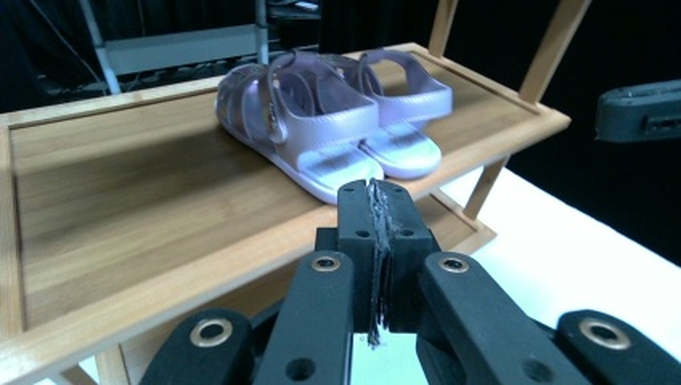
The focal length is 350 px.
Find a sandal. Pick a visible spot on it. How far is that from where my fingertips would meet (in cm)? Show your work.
Where the fingertips would meet: at (370, 215), depth ≈ 11.4 cm
Sandal: at (281, 116), depth ≈ 20.5 cm
Forward = object depth - fingertip depth = 20.5 - 11.4 = 9.1 cm
Right of the fingertips ≈ -4.4 cm
Down from the fingertips ≈ -5.3 cm
Total distance = √(forward² + right² + down²) = √(9.1² + (-4.4)² + (-5.3)²) = 11.4 cm
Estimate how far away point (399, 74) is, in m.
0.401
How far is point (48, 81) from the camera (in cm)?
172.1
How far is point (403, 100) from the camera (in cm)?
22.2
